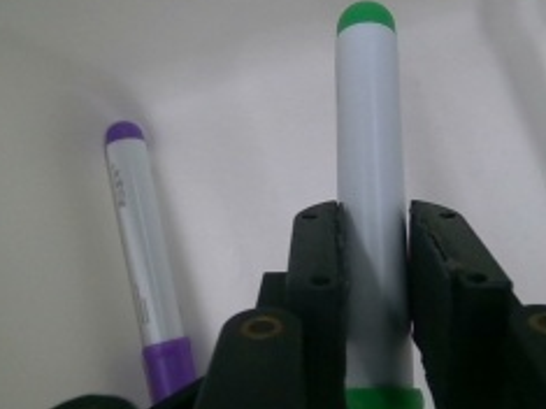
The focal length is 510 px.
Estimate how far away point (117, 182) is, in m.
0.195
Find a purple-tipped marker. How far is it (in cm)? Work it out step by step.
Position in the image: (170, 366)
Edges: (128, 263), (167, 255)
Span in pixels = sqrt((167 - 128)**2 + (263 - 255)**2) = 40 px
True span ~ 1.4 cm
Distance from the camera = focal length * true span / span in pixels = 510 * 1.4 / 40 = 17.9 cm
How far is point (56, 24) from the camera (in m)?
0.156
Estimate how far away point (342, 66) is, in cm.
13.3
